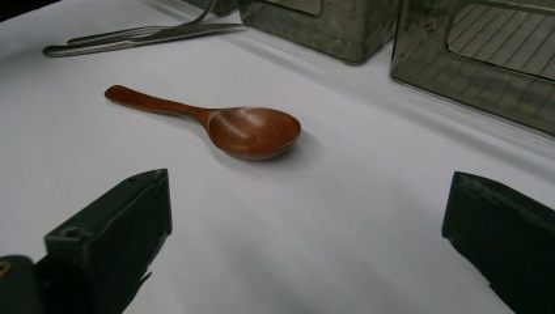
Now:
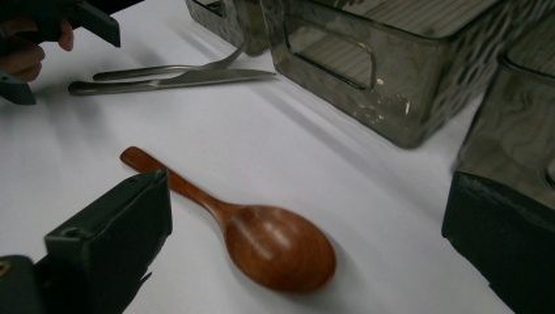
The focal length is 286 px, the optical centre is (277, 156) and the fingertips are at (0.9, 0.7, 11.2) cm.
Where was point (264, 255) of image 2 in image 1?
[243, 136]
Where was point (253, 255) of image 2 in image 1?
[233, 138]
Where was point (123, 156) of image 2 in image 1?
[107, 93]
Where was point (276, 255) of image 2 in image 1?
[253, 135]
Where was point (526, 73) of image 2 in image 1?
out of view
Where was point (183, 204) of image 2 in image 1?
[168, 122]
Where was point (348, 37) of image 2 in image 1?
out of view
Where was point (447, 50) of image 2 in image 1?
out of view
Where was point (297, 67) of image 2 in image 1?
[262, 14]
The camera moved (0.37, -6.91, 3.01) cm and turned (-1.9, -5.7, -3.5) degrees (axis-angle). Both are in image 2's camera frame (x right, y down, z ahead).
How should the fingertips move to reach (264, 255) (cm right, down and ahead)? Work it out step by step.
In image 1: (243, 136)
Lens distortion: small
Without the rotation = (243, 136) rotated by (1.9, 5.7, 3.5) degrees = (273, 125)
Shift in y = 125 − 255 = -130 px
Pixels from centre = 125 − 156 = -31 px
Depth = (focal length × move down − pixels from centre × move ahead) / shift = (286 × (-6.91) − (-31) × 3.01) / (-130) = (-1976.26 − (-93.31)) / (-130) = -1882.95 / (-130) = 14.5 cm
Right of the camera = (x − centre x) × depth / focal length = (264 − 277) × 14.5 / 286 = -0.7 cm
Down from the camera = (y − centre y) × depth / focal length = (255 − 156) × 14.5 / 286 = 5.0 cm
From the fingertips = (right, down, depth) − fingertips = (-0.7, 5.0, 14.5) − (0.9, 0.7, 11.2) = (-1.6, 4.3, 3.3) cm
Is that point where the fingertips would close? no
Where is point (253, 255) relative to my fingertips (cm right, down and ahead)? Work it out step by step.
In image 1: (233, 138)
Lens distortion: small
Without the rotation = (233, 138) rotated by (1.9, 5.7, 3.5) degrees = (263, 127)
Shift in y = 127 − 255 = -128 px
Pixels from centre = 127 − 156 = -29 px
Depth = (focal length × move down − pixels from centre × move ahead) / shift = (286 × (-6.91) − (-29) × 3.01) / (-128) = (-1976.26 − (-87.29)) / (-128) = -1888.97 / (-128) = 14.8 cm
Right of the camera = (x − centre x) × depth / focal length = (253 − 277) × 14.8 / 286 = -1.2 cm
Down from the camera = (y − centre y) × depth / focal length = (255 − 156) × 14.8 / 286 = 5.1 cm
From the fingertips = (right, down, depth) − fingertips = (-1.2, 5.1, 14.8) − (0.9, 0.7, 11.2) = (-2.1, 4.4, 3.6) cm
Is that point where the fingertips would close? no
